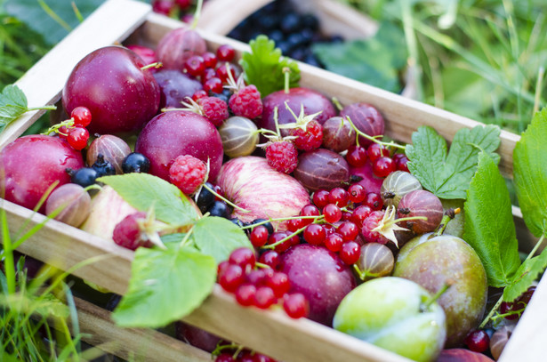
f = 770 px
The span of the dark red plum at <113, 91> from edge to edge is 4.5 centimetres.
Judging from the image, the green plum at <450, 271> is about 4.7 centimetres long.
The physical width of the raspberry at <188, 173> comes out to 1.8 centimetres.
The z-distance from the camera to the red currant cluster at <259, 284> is 30.9 centimetres.
